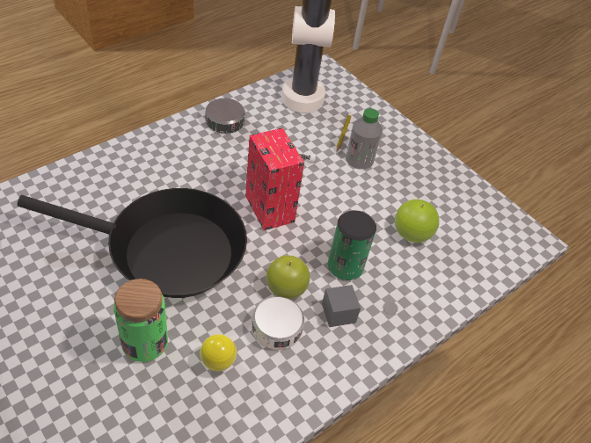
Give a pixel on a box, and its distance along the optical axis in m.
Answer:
(273, 177), 1.087 m

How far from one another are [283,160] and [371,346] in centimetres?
34.6

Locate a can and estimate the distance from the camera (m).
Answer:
[277, 323], 1.022 m

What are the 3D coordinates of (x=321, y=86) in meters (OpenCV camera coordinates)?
(0.058, -0.305, 1.437)

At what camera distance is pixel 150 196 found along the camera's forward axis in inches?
45.71

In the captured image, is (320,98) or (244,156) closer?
(244,156)

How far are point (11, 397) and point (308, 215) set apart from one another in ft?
1.977

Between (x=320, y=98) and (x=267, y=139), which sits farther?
(x=320, y=98)

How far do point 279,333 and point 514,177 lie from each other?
5.970ft

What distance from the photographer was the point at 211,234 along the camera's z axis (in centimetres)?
116.6

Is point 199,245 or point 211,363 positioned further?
point 199,245

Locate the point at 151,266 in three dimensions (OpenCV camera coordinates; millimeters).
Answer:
(-252, 80, 1105)

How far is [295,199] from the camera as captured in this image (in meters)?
1.160

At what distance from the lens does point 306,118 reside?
1414 millimetres

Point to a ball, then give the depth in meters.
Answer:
(218,352), 0.956 meters

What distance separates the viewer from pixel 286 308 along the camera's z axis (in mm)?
1043

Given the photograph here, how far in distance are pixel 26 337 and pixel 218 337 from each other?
1.021ft

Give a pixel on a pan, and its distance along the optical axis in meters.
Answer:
[167, 238], 1.149 meters

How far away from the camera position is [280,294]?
106.0 cm

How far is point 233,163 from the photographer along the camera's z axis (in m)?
1.299

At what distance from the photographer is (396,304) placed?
111.1cm
